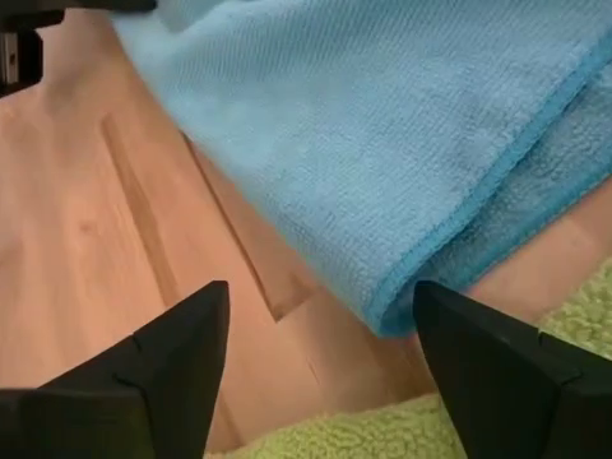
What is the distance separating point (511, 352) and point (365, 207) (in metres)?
0.059

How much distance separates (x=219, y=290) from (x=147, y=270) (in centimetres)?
8.8

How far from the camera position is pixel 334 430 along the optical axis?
0.116 metres

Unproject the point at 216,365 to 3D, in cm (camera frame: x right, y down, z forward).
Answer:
(-2.0, 3.0, 9.1)

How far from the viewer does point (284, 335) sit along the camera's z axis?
0.436 feet

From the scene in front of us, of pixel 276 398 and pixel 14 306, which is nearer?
pixel 276 398

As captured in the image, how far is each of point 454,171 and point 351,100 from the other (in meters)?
0.043

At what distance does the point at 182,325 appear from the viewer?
0.257 ft

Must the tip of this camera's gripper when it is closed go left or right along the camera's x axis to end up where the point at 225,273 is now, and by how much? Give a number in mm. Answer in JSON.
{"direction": "left", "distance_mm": 37}

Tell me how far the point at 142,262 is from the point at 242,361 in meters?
0.070

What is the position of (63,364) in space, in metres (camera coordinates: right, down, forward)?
(-0.117, 0.065, 0.195)

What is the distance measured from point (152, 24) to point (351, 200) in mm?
147

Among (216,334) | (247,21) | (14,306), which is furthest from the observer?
(14,306)

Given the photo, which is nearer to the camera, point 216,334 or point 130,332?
point 216,334

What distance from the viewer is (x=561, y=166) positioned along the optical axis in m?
0.103

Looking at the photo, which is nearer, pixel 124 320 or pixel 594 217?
pixel 594 217

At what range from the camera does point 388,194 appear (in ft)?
0.390

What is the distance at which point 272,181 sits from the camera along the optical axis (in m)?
0.140

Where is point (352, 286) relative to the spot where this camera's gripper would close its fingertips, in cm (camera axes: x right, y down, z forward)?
(0.5, -0.3, 0.4)

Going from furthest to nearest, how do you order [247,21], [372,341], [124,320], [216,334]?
[124,320], [247,21], [372,341], [216,334]

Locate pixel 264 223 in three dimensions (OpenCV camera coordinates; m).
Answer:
(-0.015, -0.002, 0.147)

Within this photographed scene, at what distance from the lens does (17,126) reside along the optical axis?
0.277 metres

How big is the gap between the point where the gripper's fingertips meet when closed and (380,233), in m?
0.022

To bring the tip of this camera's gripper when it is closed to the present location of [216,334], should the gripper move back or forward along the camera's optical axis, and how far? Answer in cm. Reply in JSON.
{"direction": "back", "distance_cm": 1.9}

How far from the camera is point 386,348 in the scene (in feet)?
0.379

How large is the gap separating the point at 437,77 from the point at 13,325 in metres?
0.249

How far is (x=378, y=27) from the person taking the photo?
135 mm
